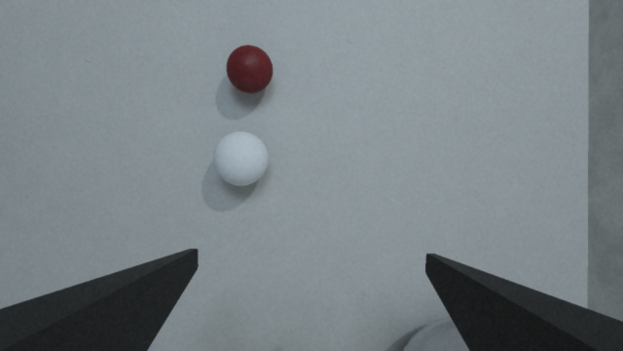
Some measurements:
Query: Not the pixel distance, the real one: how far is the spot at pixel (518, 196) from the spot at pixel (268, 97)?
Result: 217 mm.
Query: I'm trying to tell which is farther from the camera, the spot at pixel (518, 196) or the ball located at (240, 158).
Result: The spot at pixel (518, 196).
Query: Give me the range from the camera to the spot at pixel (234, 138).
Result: 226 mm.
